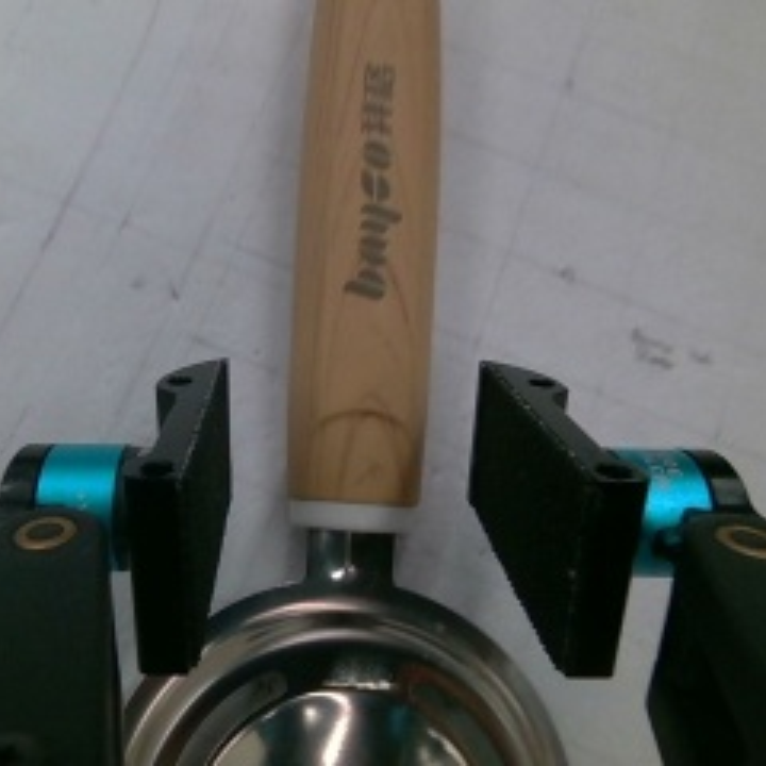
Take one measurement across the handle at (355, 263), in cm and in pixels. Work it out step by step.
Actual span ≈ 2.3 cm
Endpoints: (295, 260), (435, 267)
Span in the image = √((435 - 295)² + (267 - 260)²) = 140 px
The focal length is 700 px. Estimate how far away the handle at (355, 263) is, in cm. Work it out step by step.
Distance from the camera = focal length · actual span / span in the image = 700 · 2.3 / 140 = 11.5 cm
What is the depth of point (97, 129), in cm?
13.2
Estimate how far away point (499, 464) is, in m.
0.091
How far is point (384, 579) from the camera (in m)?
0.110
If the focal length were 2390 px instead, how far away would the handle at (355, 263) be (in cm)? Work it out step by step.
Distance from the camera = focal length · actual span / span in the image = 2390 · 2.3 / 140 = 39.3 cm
